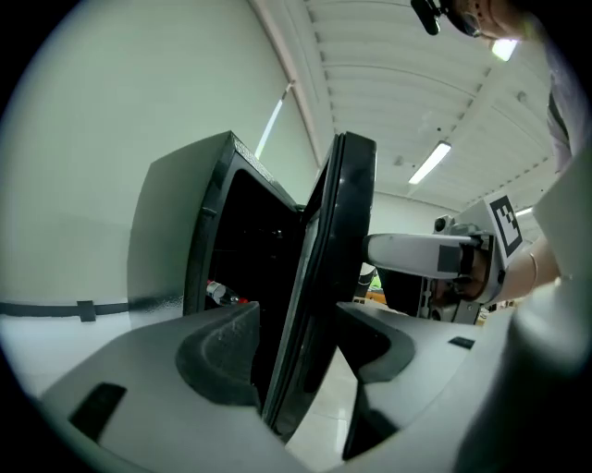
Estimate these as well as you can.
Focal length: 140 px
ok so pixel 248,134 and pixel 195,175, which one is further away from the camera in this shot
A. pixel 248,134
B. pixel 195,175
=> A.
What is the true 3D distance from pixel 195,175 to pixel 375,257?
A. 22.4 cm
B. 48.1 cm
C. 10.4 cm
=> A.
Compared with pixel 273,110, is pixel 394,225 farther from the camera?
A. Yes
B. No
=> A.
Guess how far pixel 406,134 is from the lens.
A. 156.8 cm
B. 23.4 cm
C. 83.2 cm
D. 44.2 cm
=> A.
